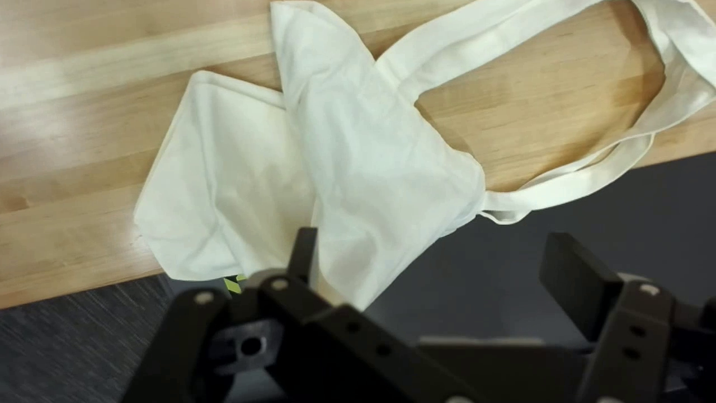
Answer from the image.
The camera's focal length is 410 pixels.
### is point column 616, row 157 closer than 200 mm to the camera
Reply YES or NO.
NO.

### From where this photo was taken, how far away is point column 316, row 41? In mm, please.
275

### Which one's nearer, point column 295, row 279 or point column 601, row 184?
point column 295, row 279

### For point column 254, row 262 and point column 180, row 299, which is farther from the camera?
point column 254, row 262

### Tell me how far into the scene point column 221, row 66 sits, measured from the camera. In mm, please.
302

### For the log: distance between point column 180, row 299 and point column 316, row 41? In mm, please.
217

